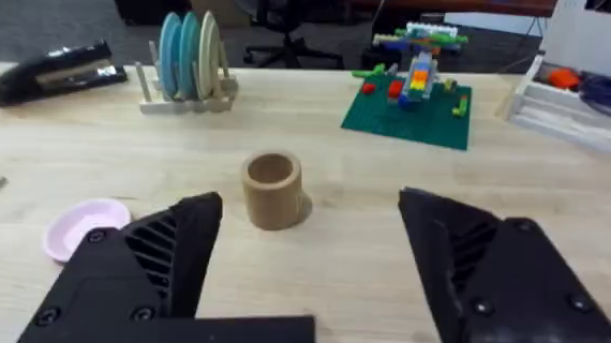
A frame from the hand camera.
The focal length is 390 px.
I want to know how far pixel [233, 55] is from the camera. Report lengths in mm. 2742mm, roughly.
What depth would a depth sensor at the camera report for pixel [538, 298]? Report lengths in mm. About 110mm from the camera.
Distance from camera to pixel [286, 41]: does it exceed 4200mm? No
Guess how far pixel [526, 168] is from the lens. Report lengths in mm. Approximately 453mm.
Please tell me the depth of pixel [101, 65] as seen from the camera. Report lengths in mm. Roughly 619mm.
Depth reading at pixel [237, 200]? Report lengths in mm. The camera is 423mm from pixel [237, 200].
